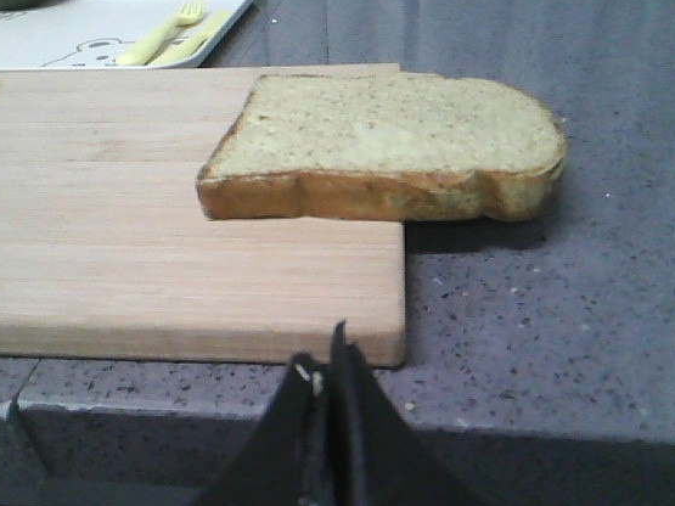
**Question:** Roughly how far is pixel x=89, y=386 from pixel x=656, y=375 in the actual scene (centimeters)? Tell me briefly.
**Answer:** They're about 17.2 cm apart.

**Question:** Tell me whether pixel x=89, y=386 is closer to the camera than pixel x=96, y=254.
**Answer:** Yes

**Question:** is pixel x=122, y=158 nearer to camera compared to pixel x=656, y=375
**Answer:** No

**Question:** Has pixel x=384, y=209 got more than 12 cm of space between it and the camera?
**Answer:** Yes

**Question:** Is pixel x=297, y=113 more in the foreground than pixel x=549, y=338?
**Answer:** No

